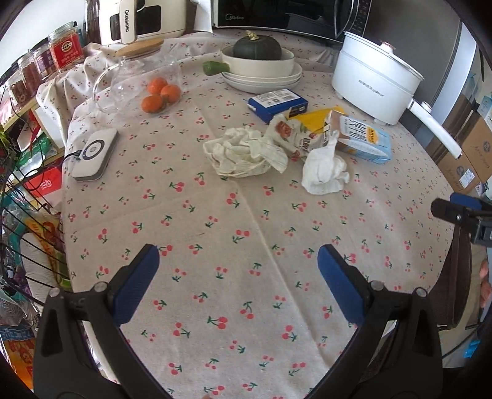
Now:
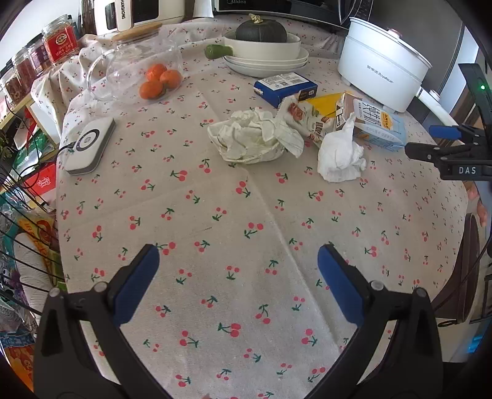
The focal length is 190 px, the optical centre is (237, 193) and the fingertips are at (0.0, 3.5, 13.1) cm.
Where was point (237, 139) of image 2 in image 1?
[228, 156]
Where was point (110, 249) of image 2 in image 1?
[114, 250]
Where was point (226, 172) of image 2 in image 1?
[218, 184]
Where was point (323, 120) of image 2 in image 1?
[310, 136]
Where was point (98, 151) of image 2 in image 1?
[103, 161]
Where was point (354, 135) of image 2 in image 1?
[338, 150]
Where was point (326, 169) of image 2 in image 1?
[309, 182]
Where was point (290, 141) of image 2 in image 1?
[275, 158]
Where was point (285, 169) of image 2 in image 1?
[271, 182]
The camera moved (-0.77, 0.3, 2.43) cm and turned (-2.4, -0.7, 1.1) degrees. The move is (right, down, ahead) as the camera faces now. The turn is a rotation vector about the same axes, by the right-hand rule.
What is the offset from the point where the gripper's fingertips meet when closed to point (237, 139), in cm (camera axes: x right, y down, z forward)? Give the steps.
Same point in image 1: (228, 156)
Lens distortion: small
Without the rotation = (228, 156) rotated by (2.4, 0.7, -1.1) degrees = (229, 148)
Shift in y = 148 - 139 = 9 px, too small to triangulate
Depth by eye ≈ 16.2 cm
Right of the camera ≈ 0.0 cm
Down from the camera ≈ -4.8 cm
Offset = (right, down, depth) - fingertips = (0.0, -4.8, 16.2) - (0.0, 3.5, 13.1) = (0.0, -8.3, 3.1) cm
Is that point where the fingertips would close? no
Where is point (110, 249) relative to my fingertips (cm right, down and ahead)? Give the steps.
Same point in image 1: (114, 250)
Lens distortion: large, but it mostly cancels out here
Without the rotation = (114, 250) rotated by (2.4, 0.7, -1.1) degrees = (120, 243)
Shift in x = 120 - 110 = 10 px
Pixels from centre = 120 - 237 = -117 px
Depth = (focal length · move right - pixels from centre · move ahead) / shift = (190 · (-0.77) - (-117) · 2.43) / 10 = (-146.3 - (-284.31)) / 10 = 138.01 / 10 = 13.8 cm
Right of the camera ≈ -11.5 cm
Down from the camera ≈ 5.1 cm
Offset = (right, down, depth) - fingertips = (-11.5, 5.1, 13.8) - (0.0, 3.5, 13.1) = (-11.5, 1.6, 0.7) cm
Is that point where the fingertips would close? no
